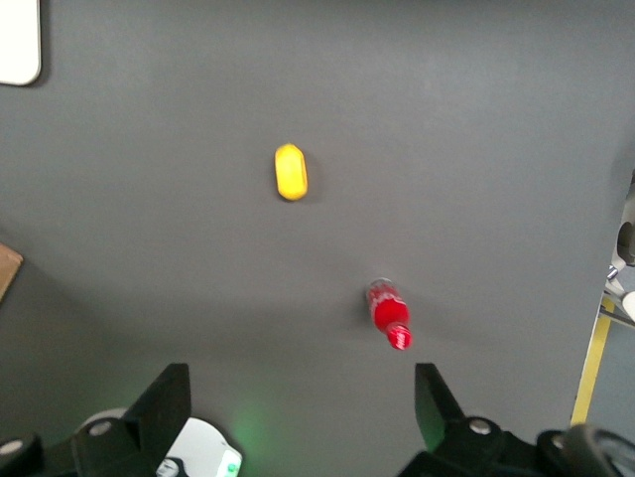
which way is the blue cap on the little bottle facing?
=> The cap is red, not blue, and it points toward the bottom of the image.
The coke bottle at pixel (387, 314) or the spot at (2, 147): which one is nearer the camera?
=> the coke bottle at pixel (387, 314)
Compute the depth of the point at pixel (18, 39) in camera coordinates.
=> 57.7 centimetres
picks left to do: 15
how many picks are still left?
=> There are 15 picks left.
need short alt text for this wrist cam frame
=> Top-down view of a grey surface with a small yellow object and a small red bottle ahead of two black gripper fingers.
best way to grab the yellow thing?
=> Close the jaws gently across its narrow sides, near the middle, so it doesn't slip or roll.
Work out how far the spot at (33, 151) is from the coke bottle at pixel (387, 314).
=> 60.8 centimetres
